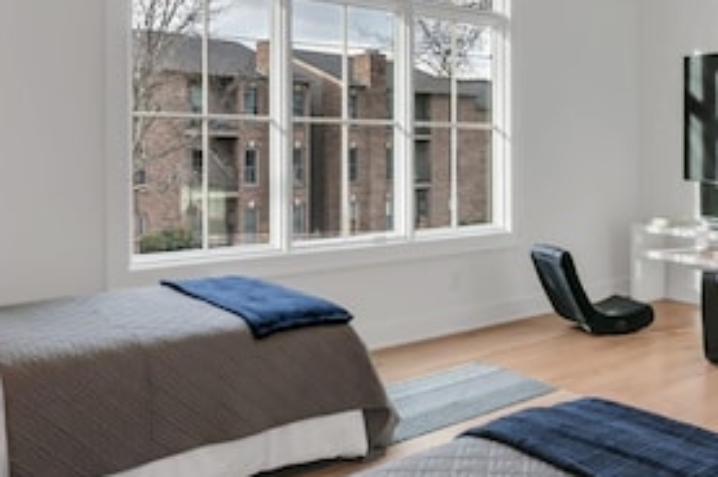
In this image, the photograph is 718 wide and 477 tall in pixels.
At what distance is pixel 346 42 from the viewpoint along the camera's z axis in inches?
183

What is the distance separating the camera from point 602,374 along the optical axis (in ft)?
13.8

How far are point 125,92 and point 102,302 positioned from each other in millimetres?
1078

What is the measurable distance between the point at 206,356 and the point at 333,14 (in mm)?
2484

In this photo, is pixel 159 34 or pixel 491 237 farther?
pixel 491 237

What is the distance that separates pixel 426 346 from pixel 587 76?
94.8 inches

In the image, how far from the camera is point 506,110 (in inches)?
208

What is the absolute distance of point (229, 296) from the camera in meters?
3.36

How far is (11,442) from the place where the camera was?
2.49 meters

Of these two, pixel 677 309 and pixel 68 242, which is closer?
pixel 68 242

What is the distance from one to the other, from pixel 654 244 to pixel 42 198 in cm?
423

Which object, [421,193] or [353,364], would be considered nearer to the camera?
[353,364]

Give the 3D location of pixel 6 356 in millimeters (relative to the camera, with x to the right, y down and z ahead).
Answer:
(-1098, 354, 2618)

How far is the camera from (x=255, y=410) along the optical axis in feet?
9.68

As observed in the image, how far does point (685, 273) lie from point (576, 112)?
1.51m

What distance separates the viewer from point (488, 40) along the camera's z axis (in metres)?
5.27

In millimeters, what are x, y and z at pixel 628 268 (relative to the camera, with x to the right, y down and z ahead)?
(2165, 226, 6096)

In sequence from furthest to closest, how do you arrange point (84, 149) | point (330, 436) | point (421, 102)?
point (421, 102) → point (84, 149) → point (330, 436)

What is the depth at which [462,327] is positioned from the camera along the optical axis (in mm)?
5163

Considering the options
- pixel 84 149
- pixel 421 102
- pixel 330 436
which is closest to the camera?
pixel 330 436

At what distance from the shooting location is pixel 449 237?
201 inches

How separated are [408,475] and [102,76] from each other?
9.14ft

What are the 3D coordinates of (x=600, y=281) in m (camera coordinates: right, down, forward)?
(1.88, 0.32, 5.94)
